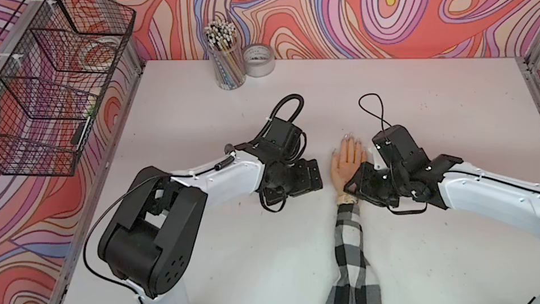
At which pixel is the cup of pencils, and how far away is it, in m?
(228, 60), 1.085 m
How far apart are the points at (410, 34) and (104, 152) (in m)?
0.90
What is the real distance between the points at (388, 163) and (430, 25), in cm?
58.9
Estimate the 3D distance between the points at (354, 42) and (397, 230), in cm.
56.2
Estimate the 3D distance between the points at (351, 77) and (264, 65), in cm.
25.5
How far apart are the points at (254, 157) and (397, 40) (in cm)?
69.5
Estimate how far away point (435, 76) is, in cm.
120.9
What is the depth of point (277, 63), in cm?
124.2
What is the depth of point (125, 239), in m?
0.49
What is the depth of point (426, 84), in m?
1.19
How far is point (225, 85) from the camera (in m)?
1.15
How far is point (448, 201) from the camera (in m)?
0.63
